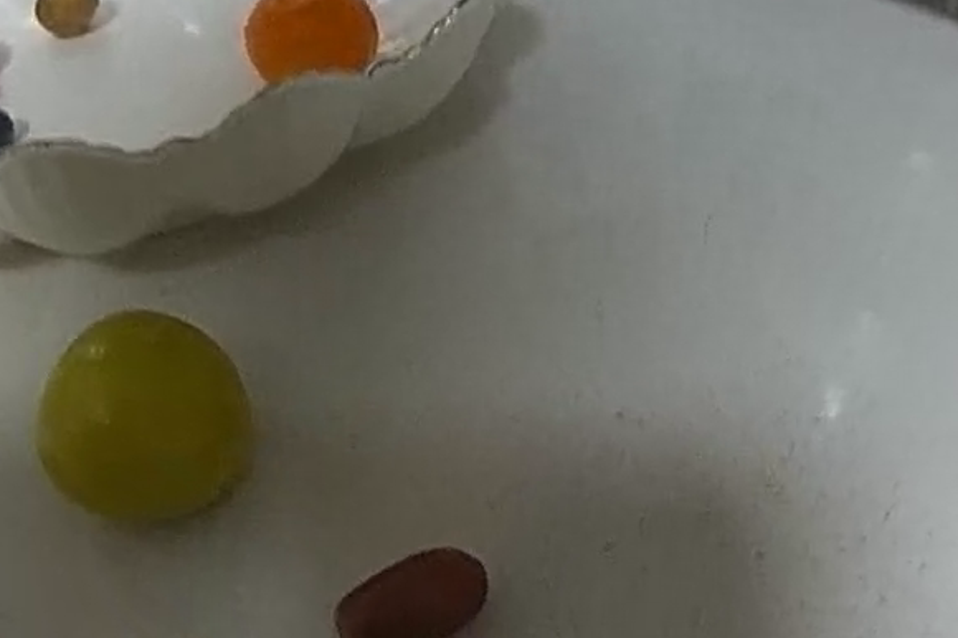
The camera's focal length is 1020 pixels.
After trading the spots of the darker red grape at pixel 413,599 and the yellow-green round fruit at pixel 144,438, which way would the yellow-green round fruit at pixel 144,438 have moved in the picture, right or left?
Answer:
right
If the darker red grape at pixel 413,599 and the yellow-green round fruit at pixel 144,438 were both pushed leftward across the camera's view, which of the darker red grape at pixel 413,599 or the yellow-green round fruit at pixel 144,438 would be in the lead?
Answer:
the yellow-green round fruit
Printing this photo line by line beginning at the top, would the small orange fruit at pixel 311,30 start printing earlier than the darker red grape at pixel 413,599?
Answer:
yes
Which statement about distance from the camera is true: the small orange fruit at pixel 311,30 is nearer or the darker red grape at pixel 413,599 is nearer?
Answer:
the darker red grape is nearer
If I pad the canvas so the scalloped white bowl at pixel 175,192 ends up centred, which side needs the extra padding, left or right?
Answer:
left
